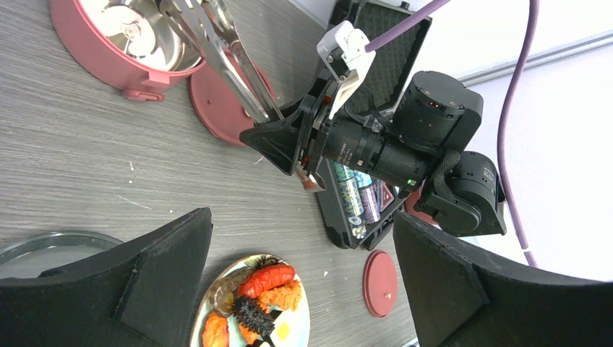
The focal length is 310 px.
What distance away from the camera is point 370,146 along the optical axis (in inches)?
12.41

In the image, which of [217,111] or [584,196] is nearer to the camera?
[217,111]

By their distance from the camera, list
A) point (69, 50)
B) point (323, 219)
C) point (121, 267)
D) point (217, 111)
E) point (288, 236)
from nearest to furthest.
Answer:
point (121, 267), point (69, 50), point (217, 111), point (288, 236), point (323, 219)

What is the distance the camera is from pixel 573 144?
31.02 inches

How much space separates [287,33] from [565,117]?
75.6 cm

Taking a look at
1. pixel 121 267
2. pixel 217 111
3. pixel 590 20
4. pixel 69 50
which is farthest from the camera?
pixel 590 20

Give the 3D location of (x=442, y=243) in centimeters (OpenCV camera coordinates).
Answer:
(4.2, 2.1, 9.7)

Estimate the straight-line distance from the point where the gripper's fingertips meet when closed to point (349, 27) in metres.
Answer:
0.203

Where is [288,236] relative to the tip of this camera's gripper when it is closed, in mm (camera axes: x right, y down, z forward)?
(-26, 80, 359)

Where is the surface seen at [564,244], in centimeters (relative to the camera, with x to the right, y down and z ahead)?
(64.5, 17.3, 77.1)

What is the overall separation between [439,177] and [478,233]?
0.242ft

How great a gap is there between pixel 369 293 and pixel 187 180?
450 mm

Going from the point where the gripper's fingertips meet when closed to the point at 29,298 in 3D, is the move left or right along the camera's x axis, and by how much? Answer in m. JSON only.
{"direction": "left", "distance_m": 0.043}

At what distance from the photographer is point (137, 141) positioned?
13.72 inches

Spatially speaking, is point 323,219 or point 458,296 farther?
point 323,219

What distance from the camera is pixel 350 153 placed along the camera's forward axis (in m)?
0.320

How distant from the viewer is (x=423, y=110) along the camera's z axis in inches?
10.48

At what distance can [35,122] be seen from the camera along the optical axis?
0.282m

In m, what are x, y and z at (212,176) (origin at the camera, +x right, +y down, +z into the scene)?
(-0.124, 0.001, 0.416)

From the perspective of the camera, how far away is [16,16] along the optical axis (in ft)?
0.930

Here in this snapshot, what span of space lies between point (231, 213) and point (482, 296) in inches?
15.17

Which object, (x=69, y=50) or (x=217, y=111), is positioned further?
(x=217, y=111)

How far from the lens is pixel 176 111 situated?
0.389 metres

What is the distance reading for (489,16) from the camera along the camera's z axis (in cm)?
70.4

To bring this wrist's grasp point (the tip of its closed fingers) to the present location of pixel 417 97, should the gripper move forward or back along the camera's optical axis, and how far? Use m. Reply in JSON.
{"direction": "forward", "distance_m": 0.116}

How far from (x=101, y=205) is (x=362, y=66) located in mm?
288

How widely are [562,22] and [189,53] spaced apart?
860 millimetres
